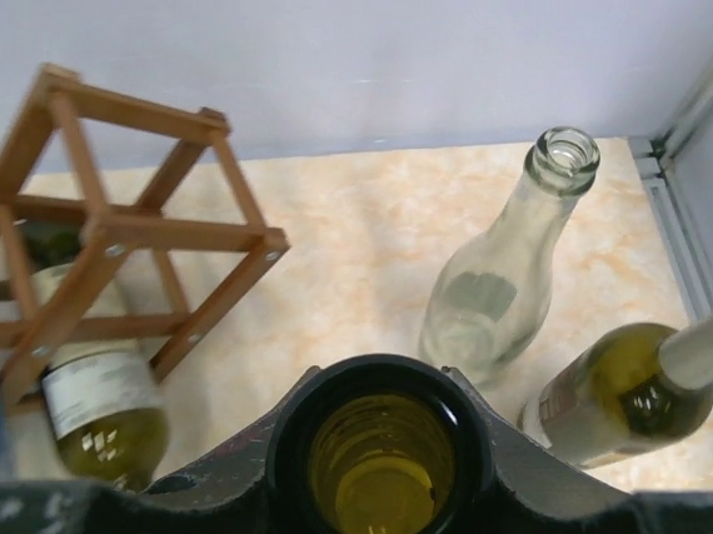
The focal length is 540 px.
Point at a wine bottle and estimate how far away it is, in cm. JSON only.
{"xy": [626, 403], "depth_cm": 30.1}
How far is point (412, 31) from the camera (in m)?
0.48
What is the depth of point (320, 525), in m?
0.08
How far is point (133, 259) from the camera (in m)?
0.52
